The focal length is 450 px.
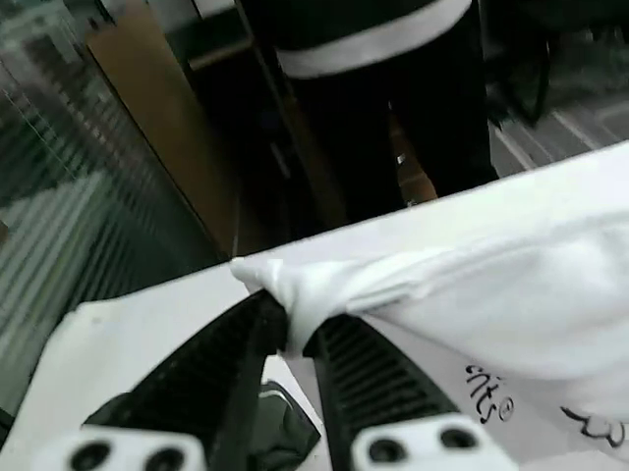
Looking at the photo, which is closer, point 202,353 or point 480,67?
point 202,353

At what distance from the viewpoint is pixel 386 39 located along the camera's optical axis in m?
0.768

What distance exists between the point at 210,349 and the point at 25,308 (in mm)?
639

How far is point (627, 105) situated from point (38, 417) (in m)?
2.048

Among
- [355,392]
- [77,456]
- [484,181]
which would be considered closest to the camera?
[77,456]

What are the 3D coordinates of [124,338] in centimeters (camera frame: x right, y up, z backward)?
(-23.5, -14.1, -58.5)

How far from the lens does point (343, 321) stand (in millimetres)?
114

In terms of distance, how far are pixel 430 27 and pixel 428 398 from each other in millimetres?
788

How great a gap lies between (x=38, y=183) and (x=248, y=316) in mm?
737

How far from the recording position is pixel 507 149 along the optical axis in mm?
1708

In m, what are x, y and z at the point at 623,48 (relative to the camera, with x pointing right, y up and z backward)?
(1.379, 0.784, -1.917)

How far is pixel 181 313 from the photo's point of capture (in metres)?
0.592

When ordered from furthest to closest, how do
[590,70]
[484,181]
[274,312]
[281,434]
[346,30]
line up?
[590,70], [484,181], [346,30], [281,434], [274,312]

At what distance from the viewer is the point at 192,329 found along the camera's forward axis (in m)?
0.567

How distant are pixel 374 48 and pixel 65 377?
689 mm

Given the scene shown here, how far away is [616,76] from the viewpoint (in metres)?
1.831

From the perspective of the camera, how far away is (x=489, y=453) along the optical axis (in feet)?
0.234

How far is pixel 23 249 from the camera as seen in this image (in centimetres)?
65.3

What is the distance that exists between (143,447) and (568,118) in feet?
6.623

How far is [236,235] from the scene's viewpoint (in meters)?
1.410

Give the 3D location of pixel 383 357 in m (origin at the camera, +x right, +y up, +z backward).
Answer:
(0.017, -0.028, -0.099)

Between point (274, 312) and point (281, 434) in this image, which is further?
point (281, 434)

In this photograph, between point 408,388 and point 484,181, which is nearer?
point 408,388
